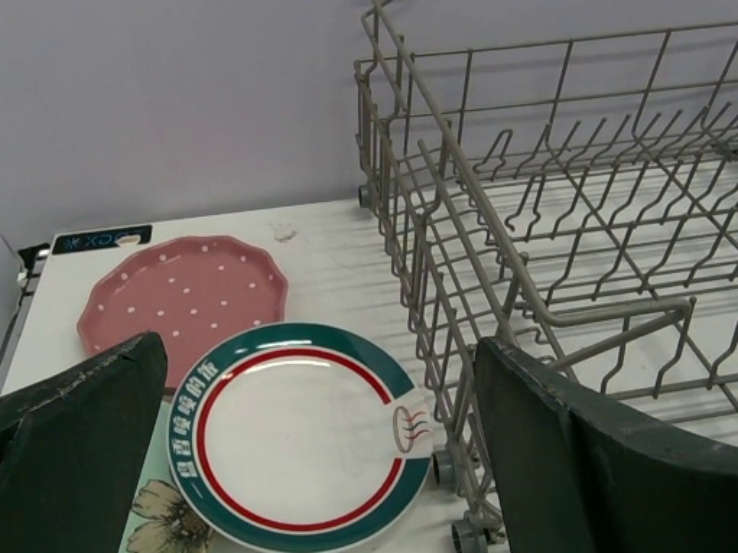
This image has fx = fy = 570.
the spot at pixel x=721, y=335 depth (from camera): 518 millimeters
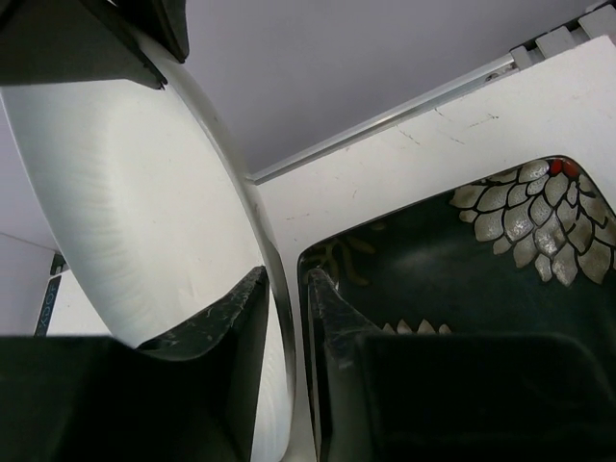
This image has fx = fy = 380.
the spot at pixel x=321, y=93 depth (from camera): 361 millimeters
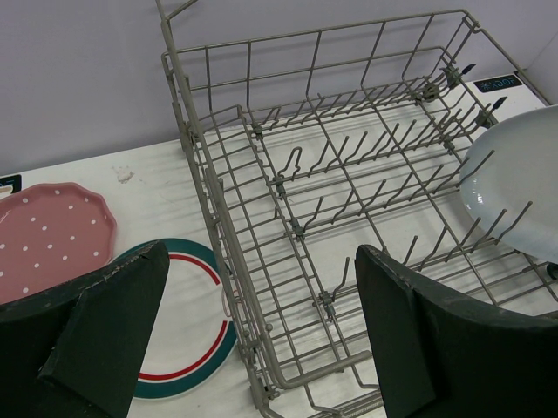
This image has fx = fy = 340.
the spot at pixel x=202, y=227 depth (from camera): 507 millimeters
